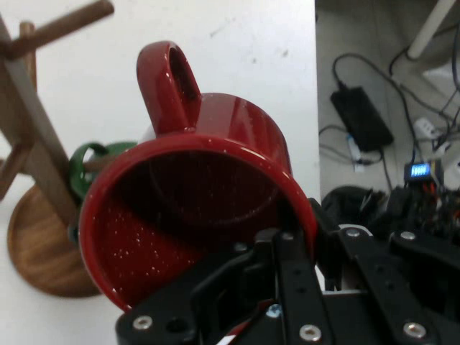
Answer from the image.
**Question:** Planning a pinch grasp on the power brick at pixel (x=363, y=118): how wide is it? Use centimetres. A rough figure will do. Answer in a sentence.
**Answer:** From the image, the width of the power brick at pixel (x=363, y=118) is estimated at 10 centimetres.

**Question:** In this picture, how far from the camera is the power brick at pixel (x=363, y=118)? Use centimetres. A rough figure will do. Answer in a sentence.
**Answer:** Relative to the camera, the power brick at pixel (x=363, y=118) sits at a depth of 116 centimetres.

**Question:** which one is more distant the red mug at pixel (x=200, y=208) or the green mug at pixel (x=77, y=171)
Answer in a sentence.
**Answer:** Between the red mug at pixel (x=200, y=208) and the green mug at pixel (x=77, y=171), the greater distance from the camera belongs to the green mug.

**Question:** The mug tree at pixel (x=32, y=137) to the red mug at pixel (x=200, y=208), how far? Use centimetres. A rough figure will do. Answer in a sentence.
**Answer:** The distance separating the mug tree at pixel (x=32, y=137) and the red mug at pixel (x=200, y=208) is roughly 12 centimetres.

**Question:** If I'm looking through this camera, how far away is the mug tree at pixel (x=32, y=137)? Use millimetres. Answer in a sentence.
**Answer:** The camera sees the mug tree at pixel (x=32, y=137) at a depth of 267 millimetres.

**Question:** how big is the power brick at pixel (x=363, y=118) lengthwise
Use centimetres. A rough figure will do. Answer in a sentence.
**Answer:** In real life, the power brick at pixel (x=363, y=118) is about 20 centimetres long.

